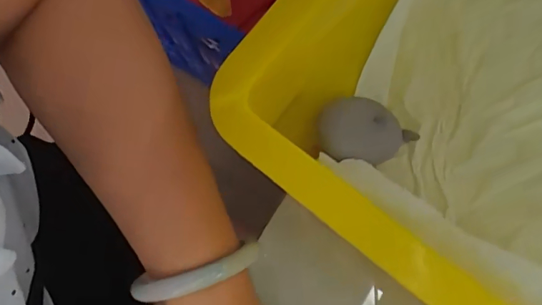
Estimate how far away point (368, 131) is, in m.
0.246
